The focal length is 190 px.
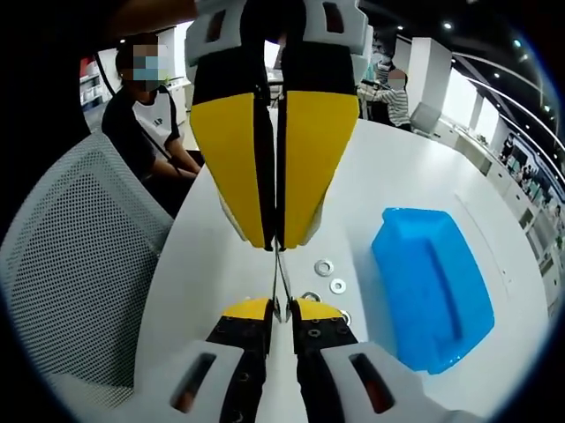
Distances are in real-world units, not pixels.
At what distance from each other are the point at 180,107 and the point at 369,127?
3.30 m

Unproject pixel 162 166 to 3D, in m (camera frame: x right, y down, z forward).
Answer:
(-0.475, -0.194, 0.605)

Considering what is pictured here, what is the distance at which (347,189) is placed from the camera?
0.28m

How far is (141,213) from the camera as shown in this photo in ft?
0.57

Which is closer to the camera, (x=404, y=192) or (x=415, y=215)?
(x=415, y=215)

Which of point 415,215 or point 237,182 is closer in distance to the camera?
point 237,182

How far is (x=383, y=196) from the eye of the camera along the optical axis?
276mm

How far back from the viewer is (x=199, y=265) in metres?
0.17

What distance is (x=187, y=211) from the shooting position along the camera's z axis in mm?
226

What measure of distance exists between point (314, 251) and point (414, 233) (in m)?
0.14

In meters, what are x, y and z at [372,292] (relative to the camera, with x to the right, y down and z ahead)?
(0.091, 0.078, 0.163)

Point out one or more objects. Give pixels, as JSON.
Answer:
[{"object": "tweezers", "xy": [288, 289]}]

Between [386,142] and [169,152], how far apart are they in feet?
2.74

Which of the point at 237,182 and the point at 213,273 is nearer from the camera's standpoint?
the point at 237,182

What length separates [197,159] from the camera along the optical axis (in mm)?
775

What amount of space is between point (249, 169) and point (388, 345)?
0.19 meters

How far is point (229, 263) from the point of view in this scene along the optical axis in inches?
7.04

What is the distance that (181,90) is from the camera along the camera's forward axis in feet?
7.80
